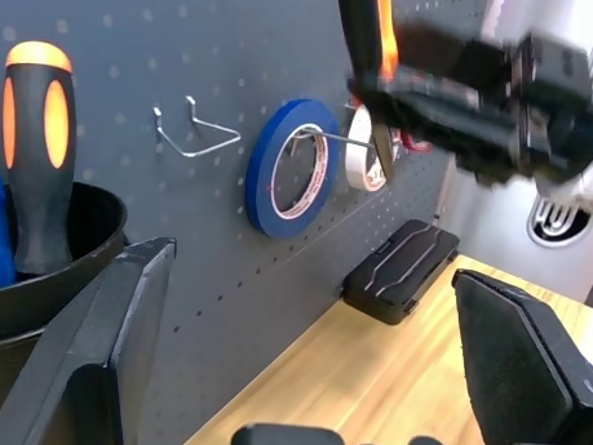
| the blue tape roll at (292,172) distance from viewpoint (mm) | 431 |
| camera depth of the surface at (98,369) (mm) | 79 |
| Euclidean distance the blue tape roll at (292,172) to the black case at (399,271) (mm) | 265 |
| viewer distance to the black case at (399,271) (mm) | 636 |
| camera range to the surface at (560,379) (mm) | 83 |
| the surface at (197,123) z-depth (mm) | 329 |
